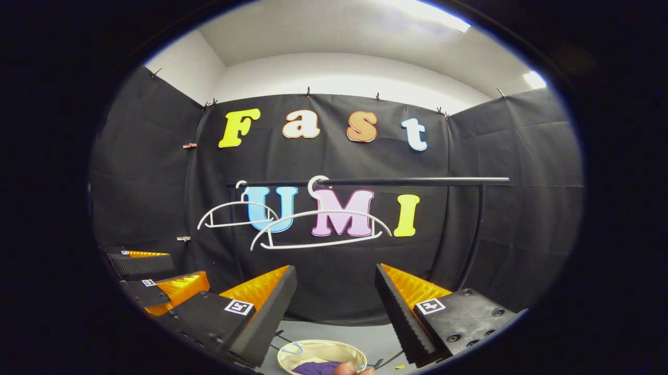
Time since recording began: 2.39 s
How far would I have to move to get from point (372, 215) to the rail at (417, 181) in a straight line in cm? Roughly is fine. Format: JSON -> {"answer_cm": 67}
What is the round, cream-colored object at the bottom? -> It is a basket or tub with something purple inside.
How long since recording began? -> It has been 2.39 s since recording began.
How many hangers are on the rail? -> Two hangers
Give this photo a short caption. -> Robot gripper facing a clothes rack and colorful letters
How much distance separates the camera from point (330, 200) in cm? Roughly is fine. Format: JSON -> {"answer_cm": 92}
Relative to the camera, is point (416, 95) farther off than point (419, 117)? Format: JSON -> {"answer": true}
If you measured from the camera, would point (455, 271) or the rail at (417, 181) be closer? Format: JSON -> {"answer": "rail at (417, 181)"}
